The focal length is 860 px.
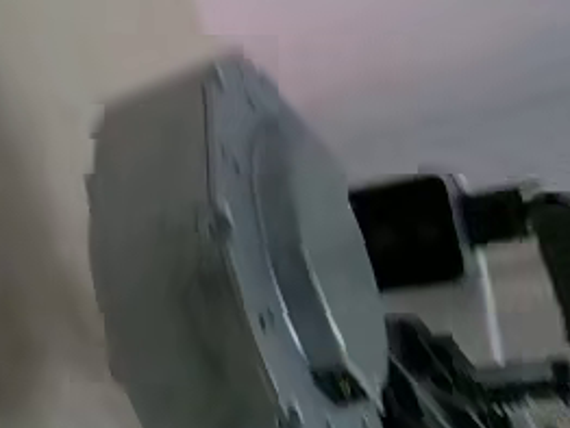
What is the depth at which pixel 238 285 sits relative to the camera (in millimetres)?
132

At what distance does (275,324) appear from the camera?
0.463 ft

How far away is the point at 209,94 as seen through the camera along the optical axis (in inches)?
6.16

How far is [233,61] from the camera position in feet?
0.56

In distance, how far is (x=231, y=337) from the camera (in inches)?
5.25
